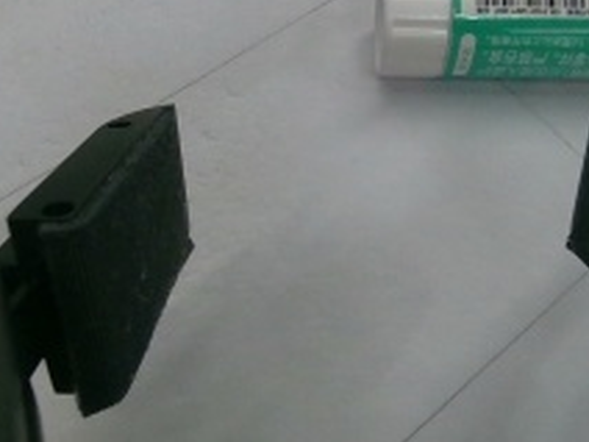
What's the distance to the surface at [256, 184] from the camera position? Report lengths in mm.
Approx. 137 millimeters.

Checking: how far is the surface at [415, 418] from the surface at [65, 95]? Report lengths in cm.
Approx. 10.8 centimeters.

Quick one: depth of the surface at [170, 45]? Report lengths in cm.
Approx. 15.2 centimeters.

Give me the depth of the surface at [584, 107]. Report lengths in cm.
Approx. 14.2 centimeters.

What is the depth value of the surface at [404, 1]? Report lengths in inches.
Approx. 5.0 inches.

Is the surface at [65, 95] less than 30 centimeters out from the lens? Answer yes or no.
Yes.

